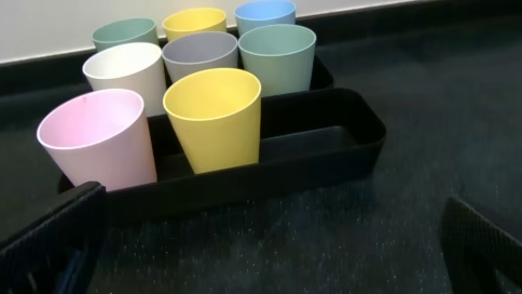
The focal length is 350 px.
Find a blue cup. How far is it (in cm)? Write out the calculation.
Location: (274, 8)
Opposite edges: (237, 20), (295, 7)
Apparent span = sqrt((295 - 237)^2 + (20 - 7)^2) = 59 px
Real span: about 7.2 cm
Depth = focal length * real span / apparent span = 350 * 7.2 / 59 = 42.7 cm
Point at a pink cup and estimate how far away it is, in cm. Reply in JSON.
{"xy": [88, 128], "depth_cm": 29.4}
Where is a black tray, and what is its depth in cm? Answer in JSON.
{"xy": [321, 127], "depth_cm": 36.6}
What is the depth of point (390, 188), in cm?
29.4
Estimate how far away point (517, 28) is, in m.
0.541
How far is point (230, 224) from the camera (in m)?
0.280
